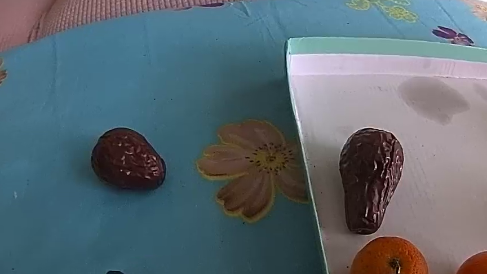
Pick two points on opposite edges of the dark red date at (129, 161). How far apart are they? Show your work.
True span ≈ 3.4 cm
Opposite edges: (105, 183), (150, 143)
Apparent span = √((150 − 105)² + (183 − 143)²) = 60 px
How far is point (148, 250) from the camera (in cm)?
17.0
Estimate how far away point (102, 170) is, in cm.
17.9
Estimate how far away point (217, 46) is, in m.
0.270
